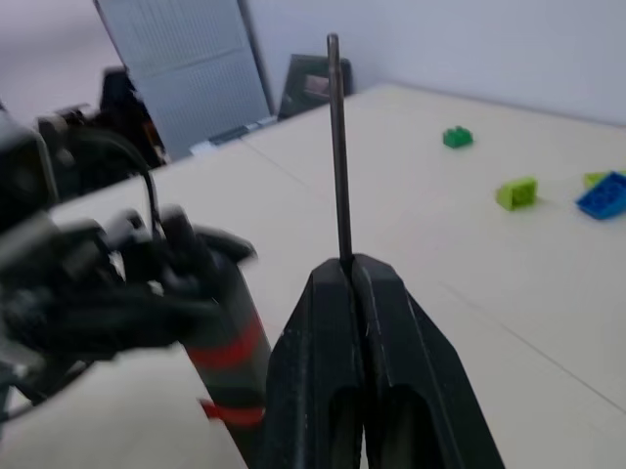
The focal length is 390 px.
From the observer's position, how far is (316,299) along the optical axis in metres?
0.072

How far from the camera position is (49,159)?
176 mm

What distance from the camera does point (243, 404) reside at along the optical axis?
0.173 m

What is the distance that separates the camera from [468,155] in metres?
0.526

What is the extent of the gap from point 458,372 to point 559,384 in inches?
9.61

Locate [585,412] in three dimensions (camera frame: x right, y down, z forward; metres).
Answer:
(0.167, 0.108, 0.232)

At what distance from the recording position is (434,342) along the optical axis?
0.216 feet

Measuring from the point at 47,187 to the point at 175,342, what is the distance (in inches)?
3.92

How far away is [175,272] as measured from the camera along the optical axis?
154mm

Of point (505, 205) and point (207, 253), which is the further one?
point (505, 205)

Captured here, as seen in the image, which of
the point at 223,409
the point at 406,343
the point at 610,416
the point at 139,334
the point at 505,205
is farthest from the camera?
the point at 505,205

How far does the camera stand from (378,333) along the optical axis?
65 millimetres

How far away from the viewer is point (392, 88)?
84.5 centimetres

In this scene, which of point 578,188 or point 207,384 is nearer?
point 207,384

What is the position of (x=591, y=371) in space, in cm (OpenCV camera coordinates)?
(18.5, 9.0, 25.1)

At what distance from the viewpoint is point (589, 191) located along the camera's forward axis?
38.6 cm

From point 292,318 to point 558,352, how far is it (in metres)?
0.269

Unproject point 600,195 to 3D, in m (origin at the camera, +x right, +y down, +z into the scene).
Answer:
(0.289, -0.039, 0.379)

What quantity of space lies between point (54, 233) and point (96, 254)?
0.026 meters

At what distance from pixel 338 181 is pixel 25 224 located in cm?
15.4

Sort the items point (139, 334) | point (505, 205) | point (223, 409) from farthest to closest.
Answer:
1. point (505, 205)
2. point (223, 409)
3. point (139, 334)

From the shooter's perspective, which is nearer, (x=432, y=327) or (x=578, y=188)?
(x=432, y=327)
